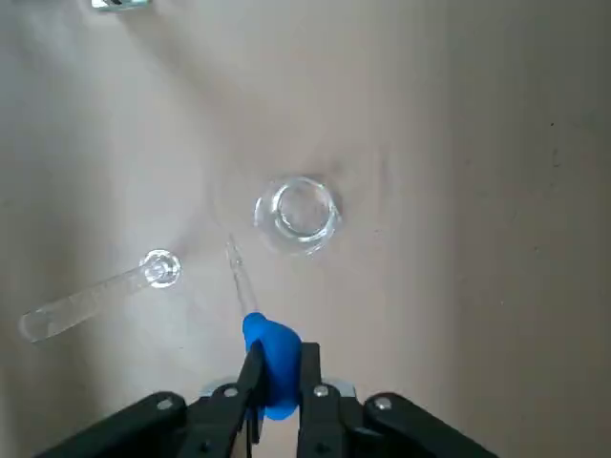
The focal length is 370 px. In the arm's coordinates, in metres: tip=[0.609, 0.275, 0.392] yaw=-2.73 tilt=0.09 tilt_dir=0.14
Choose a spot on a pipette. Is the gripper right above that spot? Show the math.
Pipette: at (259, 319)
Spot straight below the gripper: (286, 360)
Error right in the picture: about -0.012 m
Error up in the picture: about 0.016 m
Picture right, in the arm's axes = (cos(yaw), sin(yaw)) = (cos(-2.73), sin(-2.73)) = (-0.916, -0.400)
Picture up, in the arm's axes = (-sin(yaw), cos(yaw)) = (0.400, -0.916)
Move = error right * picture right + error up * picture up = -0.012 * (-0.916, -0.400) + 0.016 * (0.400, -0.916) = (0.017, -0.010) m
Goal = tip + move = (0.609, 0.275) + (0.017, -0.010) = (0.626, 0.265) m
Length of the move = sqrt(0.017^2 + (-0.010)^2) = 0.01972 m
Lined up (within 0.02 m)? 0.01972 < 0.02, so yes
